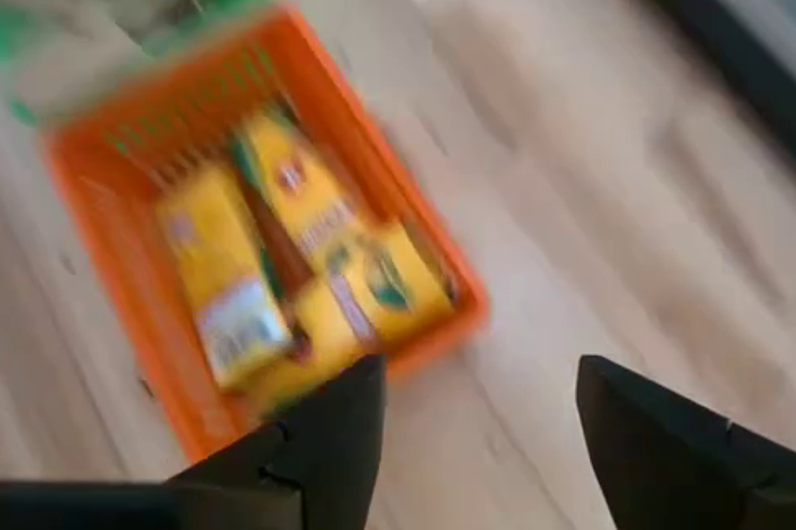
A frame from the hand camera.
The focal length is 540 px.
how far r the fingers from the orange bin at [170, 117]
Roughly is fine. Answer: about 19 cm
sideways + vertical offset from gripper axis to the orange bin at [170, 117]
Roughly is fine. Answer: 12 cm to the left; 4 cm up
